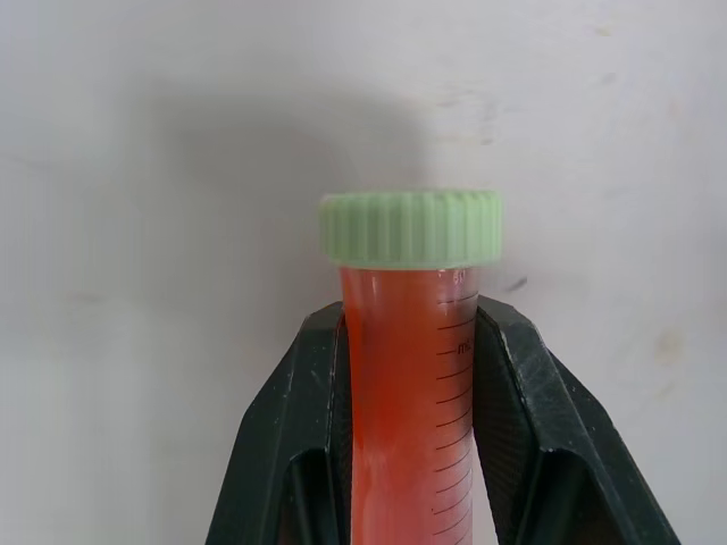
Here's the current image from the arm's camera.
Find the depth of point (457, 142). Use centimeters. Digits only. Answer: 10.7
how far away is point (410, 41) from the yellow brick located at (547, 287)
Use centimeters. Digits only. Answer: no yellow brick visible
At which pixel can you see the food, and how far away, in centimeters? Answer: no food in view
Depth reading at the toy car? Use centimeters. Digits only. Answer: toy car not visible
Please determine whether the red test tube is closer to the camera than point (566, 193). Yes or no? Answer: yes
